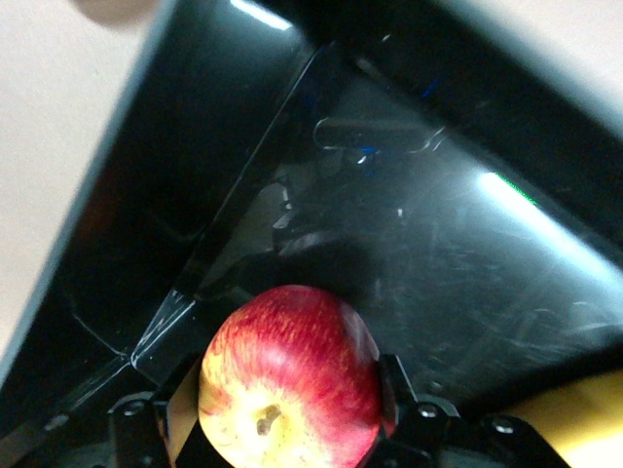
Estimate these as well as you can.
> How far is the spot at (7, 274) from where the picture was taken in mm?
238 millimetres
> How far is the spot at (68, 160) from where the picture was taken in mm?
208 millimetres
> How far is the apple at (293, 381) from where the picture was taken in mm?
130 millimetres
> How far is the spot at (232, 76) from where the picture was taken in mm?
131 millimetres
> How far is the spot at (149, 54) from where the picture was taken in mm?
89 millimetres
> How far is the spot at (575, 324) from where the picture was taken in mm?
183 millimetres
